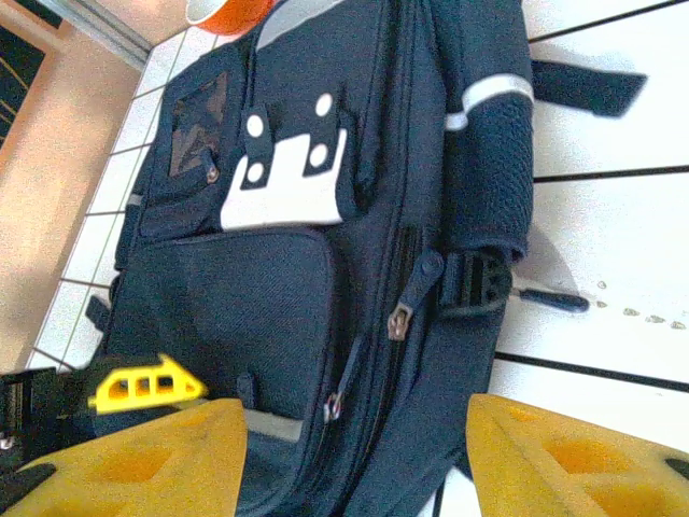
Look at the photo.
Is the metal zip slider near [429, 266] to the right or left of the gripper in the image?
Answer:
Right.
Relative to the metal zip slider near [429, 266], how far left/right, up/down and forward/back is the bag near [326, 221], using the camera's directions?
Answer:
4.9 centimetres to the left / 2.5 centimetres up / 3.9 centimetres forward.
